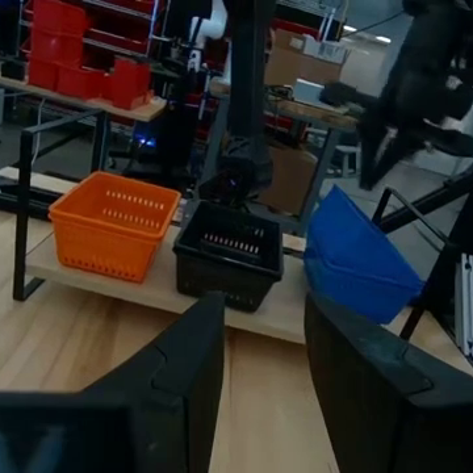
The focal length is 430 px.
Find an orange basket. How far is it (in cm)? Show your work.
Position in the image: (100, 230)
Opposite edges: (51, 210), (162, 239)
Apparent span = sqrt((162 - 51)**2 + (239 - 210)**2) = 115 px
Real span ~ 11.1 cm
Distance = focal length * real span / apparent span = 430 * 11.1 / 115 = 41.5 cm
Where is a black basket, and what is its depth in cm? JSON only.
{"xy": [231, 262], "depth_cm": 42.5}
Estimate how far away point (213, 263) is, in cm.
42.6
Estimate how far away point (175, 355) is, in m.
0.07
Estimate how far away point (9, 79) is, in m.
1.96
